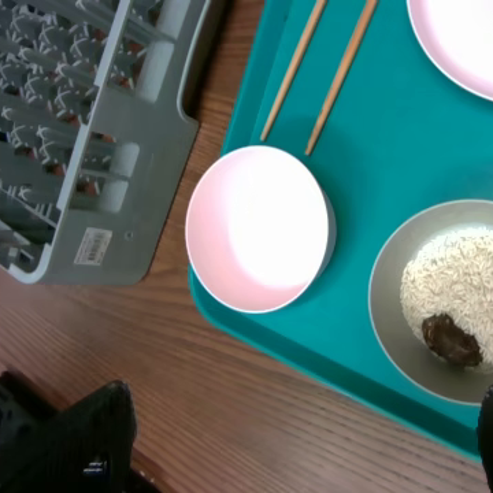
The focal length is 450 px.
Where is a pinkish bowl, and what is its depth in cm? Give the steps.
Pixel: (260, 219)
Endpoints: (204, 176), (310, 282)
Size in pixels = sqrt((310 - 204)**2 + (282 - 176)**2) = 150 px
Actual size ~ 11.3 cm
Distance from the camera = focal length * actual size / size in pixels = 450 * 11.3 / 150 = 33.9 cm
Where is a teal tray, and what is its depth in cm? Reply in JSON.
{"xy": [422, 145], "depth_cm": 31.5}
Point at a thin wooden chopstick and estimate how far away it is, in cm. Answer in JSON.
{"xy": [360, 28], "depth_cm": 33.2}
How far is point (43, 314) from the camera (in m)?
0.491
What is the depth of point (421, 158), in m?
0.315
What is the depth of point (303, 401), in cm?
35.7
